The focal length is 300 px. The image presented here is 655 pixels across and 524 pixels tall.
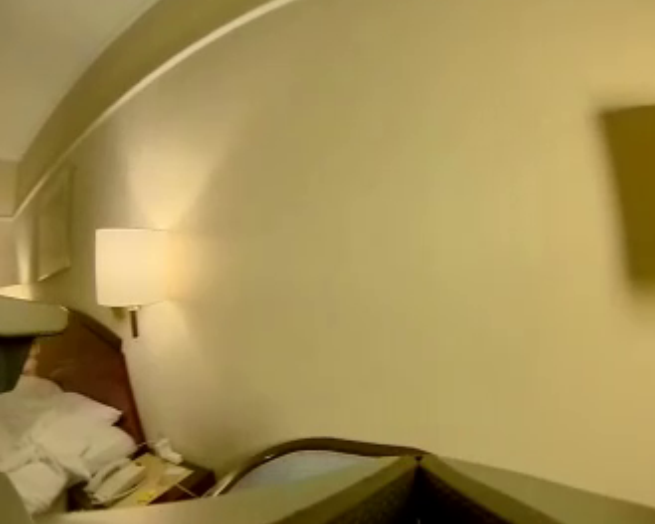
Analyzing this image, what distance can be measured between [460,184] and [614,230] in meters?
0.37

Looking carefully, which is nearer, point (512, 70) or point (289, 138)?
point (512, 70)

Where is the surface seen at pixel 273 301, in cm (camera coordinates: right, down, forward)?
(-15.5, 11.2, 87.9)

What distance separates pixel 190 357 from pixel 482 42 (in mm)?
1322

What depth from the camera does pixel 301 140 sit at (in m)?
0.84

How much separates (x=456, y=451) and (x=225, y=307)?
2.634 feet

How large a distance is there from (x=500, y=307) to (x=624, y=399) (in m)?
0.40

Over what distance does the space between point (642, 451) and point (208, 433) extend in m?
1.43

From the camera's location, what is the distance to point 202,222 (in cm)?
101.8

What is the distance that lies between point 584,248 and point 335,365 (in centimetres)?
69.2

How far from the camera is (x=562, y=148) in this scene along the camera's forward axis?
52.9 cm

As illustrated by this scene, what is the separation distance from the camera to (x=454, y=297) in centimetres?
64.2

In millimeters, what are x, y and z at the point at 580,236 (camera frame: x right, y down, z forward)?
(542, -75, 507)

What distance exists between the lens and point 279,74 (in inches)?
35.34

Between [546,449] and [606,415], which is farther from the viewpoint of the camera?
[546,449]

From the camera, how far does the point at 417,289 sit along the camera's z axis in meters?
0.69

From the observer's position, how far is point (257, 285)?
90.5 cm

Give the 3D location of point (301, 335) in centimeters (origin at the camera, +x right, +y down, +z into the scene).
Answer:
(-7.6, 20.3, 83.9)

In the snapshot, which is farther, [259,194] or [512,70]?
[259,194]

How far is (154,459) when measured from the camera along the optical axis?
3.597 feet

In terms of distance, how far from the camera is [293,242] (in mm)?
847
